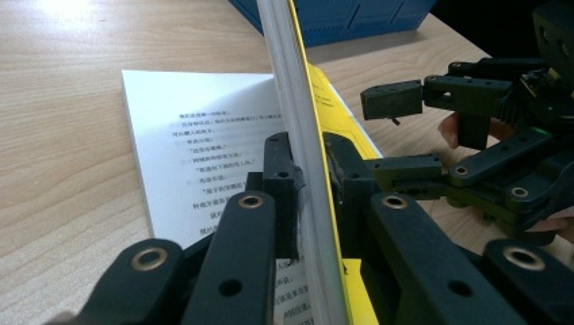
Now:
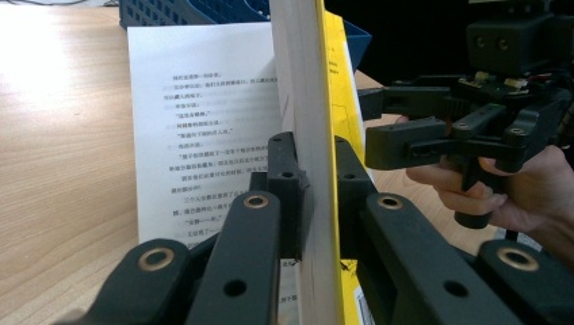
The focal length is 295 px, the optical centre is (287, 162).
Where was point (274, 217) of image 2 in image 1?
on the gripper
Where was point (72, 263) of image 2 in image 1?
[91, 197]
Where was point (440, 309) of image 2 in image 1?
on the gripper
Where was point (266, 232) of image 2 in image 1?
on the gripper
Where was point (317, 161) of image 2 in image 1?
moved
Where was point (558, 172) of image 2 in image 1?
out of view
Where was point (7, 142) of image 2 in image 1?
[18, 42]
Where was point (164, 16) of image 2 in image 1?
out of view
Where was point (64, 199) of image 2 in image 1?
[84, 118]
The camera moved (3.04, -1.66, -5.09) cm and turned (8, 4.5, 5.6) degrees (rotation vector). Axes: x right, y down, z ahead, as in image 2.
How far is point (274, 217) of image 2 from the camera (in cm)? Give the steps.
In image 1: it moves with the camera, so can't triangulate
Depth: about 7.0 cm
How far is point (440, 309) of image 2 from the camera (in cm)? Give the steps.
In image 1: it moves with the camera, so can't triangulate
Depth: about 4.5 cm
